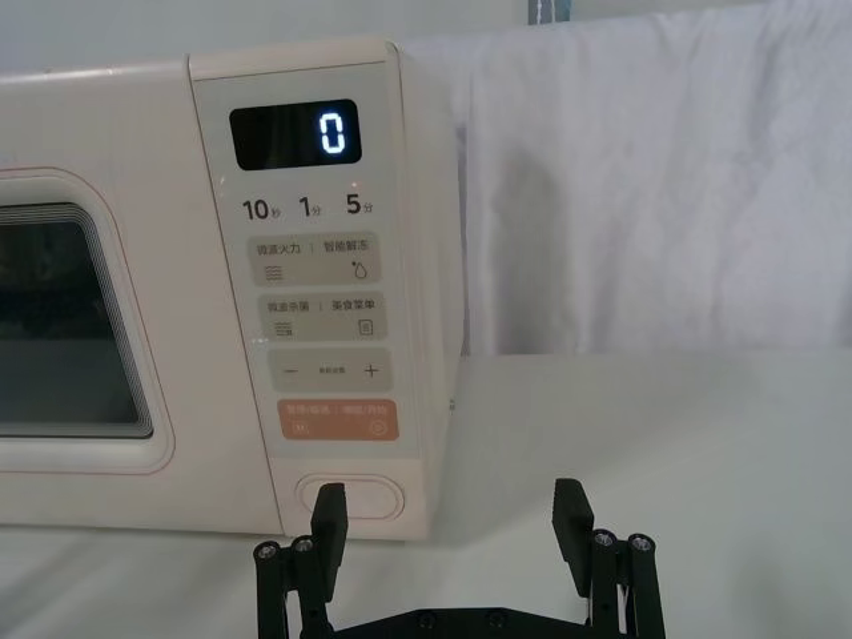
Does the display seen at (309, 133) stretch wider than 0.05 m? nope
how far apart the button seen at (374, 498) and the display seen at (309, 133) 0.177 m
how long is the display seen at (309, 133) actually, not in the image 0.051 m
